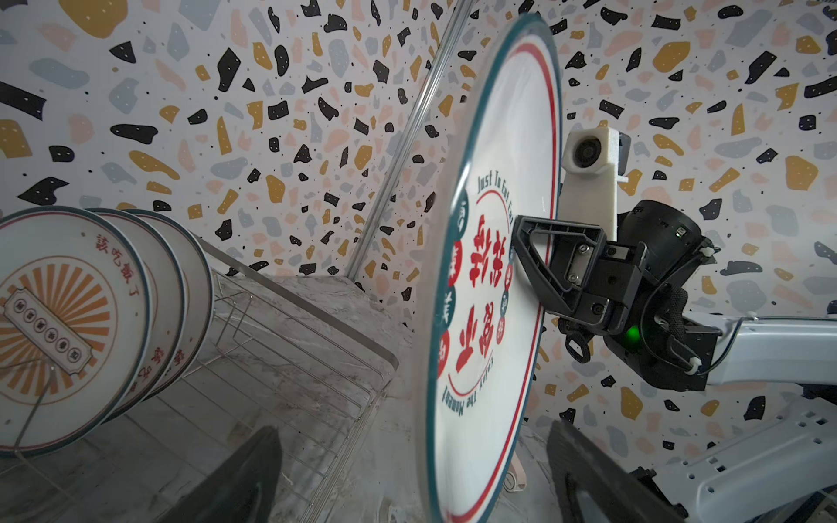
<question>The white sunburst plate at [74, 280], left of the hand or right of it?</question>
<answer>left</answer>
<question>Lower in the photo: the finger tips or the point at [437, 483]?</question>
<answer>The point at [437, 483] is lower in the photo.</answer>
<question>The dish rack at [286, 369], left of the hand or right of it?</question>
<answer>left</answer>
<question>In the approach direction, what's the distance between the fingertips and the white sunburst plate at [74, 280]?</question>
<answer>15.5 cm or so.</answer>
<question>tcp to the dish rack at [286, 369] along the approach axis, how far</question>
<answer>Around 28.6 cm forward.</answer>
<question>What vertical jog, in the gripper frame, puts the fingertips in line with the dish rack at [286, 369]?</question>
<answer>Shift 23.7 cm down.</answer>
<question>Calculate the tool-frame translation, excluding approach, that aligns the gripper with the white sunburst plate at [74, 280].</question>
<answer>It's 27.6 cm left and 2.2 cm down.</answer>
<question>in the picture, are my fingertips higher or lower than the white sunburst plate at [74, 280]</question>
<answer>The fingertips are lower in the picture.</answer>
